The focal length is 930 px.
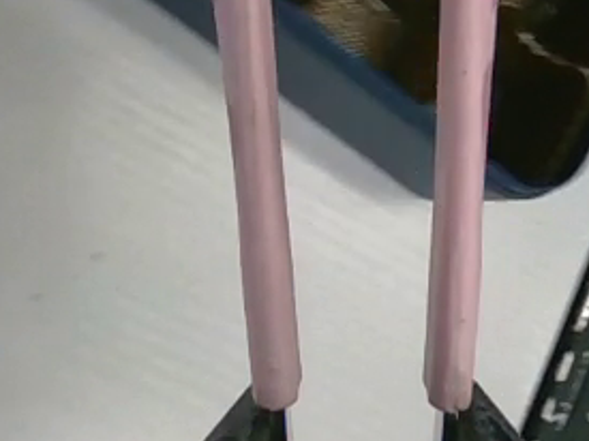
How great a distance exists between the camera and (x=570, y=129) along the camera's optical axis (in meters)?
0.275

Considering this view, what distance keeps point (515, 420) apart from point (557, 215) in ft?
0.252

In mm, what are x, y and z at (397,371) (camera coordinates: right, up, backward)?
(36, -51, -311)

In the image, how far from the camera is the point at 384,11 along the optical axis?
288 millimetres

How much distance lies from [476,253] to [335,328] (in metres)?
0.190

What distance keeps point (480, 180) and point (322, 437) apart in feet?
0.669

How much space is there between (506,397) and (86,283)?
15.3 centimetres

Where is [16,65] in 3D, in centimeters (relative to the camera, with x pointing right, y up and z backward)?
(-7.7, 4.3, -27.0)

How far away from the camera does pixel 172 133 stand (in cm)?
28.5

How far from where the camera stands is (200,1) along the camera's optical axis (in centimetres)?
26.2

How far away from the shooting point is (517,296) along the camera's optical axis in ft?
1.074

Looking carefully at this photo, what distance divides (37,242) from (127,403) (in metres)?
0.054

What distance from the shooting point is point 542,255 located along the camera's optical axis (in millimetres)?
331

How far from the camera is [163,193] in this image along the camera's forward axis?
0.284 meters

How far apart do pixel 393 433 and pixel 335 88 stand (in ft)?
0.400

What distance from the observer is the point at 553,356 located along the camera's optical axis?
0.333 meters

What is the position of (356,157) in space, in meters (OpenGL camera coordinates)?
(0.021, 0.020, -0.306)

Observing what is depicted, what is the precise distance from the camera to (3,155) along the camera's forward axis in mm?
268
